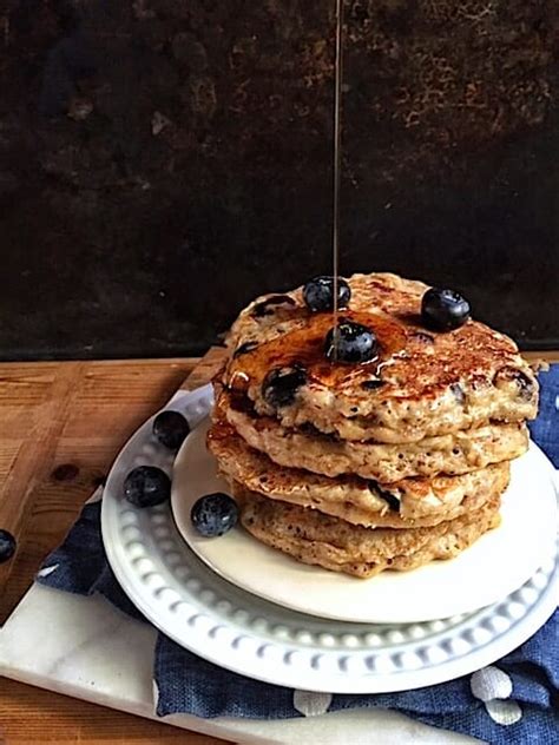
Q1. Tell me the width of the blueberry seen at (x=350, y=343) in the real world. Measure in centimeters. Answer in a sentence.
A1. Measured across, the blueberry seen at (x=350, y=343) comes to 1.7 centimeters.

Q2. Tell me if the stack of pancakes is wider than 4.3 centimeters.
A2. Yes

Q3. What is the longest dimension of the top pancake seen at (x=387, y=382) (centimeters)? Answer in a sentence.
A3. Based on the photo, the length of the top pancake seen at (x=387, y=382) is estimated at 10.2 centimeters.

